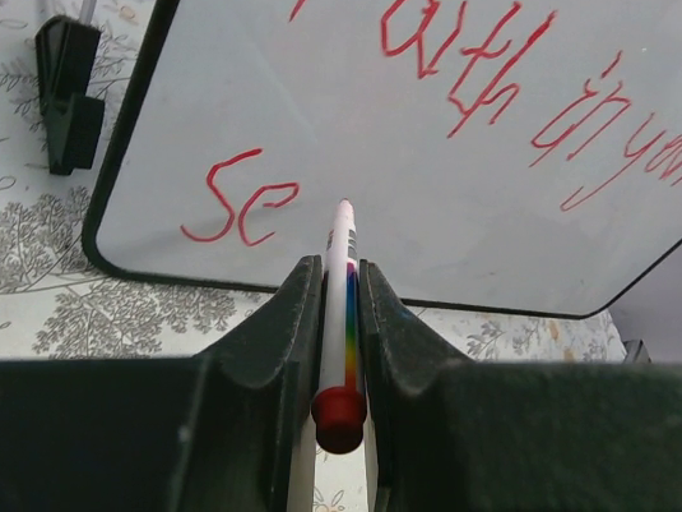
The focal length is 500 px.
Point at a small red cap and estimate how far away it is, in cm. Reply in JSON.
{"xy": [339, 406], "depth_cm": 8.8}
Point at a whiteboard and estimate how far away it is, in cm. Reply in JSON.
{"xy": [524, 83], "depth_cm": 21.9}
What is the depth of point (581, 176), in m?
0.283
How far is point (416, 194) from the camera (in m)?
0.243
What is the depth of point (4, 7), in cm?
23.1
